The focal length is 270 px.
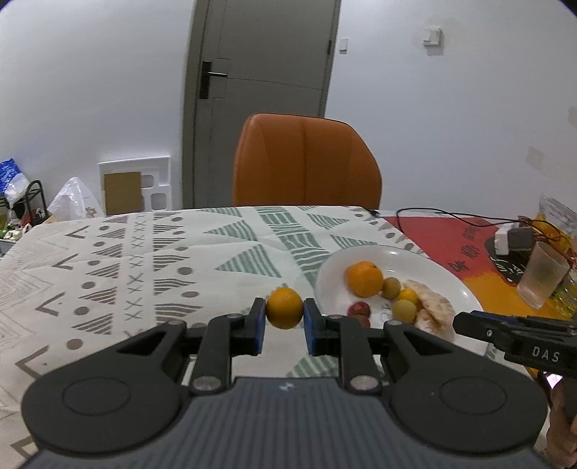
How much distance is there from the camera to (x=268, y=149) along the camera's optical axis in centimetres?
66.9

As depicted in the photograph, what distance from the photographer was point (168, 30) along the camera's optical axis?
1040mm

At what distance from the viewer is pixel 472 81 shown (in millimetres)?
640

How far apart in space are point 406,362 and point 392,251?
0.291m

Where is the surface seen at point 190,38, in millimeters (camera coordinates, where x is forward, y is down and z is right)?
(1114, -1135, -536)

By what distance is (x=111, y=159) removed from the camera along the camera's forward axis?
1302 millimetres

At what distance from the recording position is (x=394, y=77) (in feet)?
3.285

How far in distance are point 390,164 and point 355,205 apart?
49.1 centimetres

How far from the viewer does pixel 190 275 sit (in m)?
0.297

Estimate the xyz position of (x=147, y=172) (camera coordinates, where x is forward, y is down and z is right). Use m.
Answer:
(1.414, -0.410, -0.829)

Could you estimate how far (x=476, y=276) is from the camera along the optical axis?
15.30 inches

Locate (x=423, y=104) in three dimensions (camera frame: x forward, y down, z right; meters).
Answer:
(0.887, -0.555, 0.560)

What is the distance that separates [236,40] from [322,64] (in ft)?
1.867

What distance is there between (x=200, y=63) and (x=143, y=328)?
1518mm

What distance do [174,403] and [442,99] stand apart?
3.701ft

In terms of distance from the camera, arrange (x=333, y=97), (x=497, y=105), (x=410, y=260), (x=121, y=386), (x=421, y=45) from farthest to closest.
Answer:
(x=333, y=97) → (x=421, y=45) → (x=497, y=105) → (x=410, y=260) → (x=121, y=386)

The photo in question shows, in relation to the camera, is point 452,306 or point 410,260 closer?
point 452,306

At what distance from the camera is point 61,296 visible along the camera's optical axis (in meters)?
0.222

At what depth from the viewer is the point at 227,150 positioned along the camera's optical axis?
1.546 metres

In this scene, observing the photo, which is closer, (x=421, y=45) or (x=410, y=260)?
(x=410, y=260)

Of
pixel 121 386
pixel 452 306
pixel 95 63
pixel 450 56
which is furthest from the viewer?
pixel 95 63

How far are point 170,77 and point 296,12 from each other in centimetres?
86.4

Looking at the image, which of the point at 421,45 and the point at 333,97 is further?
the point at 333,97
